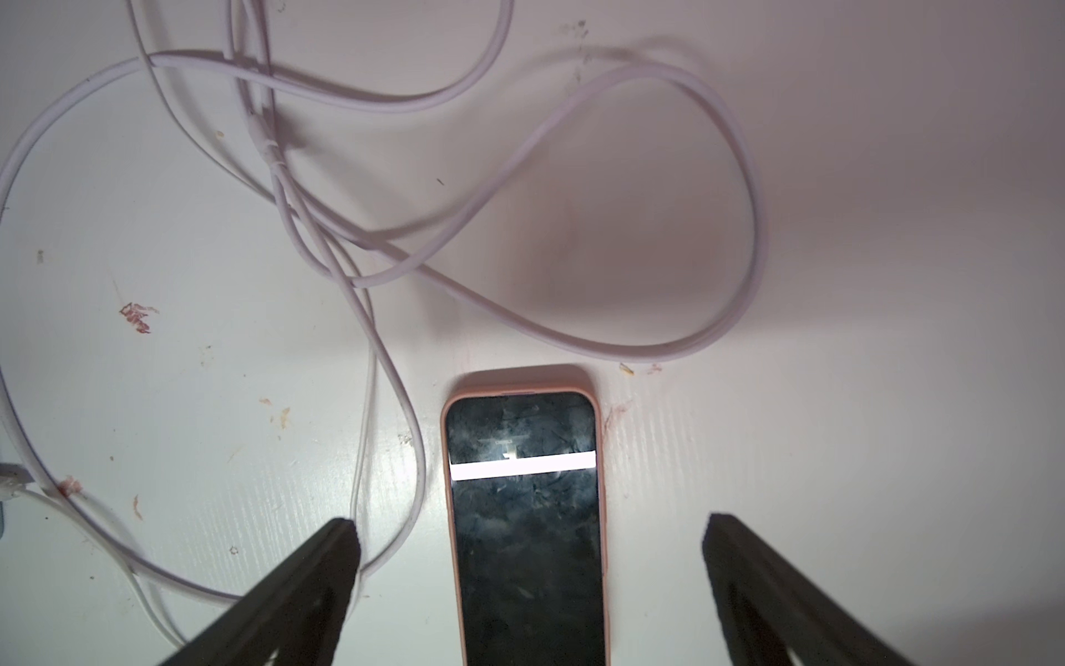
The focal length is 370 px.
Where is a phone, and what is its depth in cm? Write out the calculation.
Position in the image: (523, 470)
Edges: (450, 533), (603, 524)
Apparent span = sqrt((603 - 450)^2 + (533 - 524)^2) = 153 px
Actual span: about 7.4 cm
Depth = focal length * actual span / apparent span = 370 * 7.4 / 153 = 17.9 cm
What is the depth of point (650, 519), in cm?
18.9
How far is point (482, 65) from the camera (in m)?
0.161
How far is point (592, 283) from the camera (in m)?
0.174
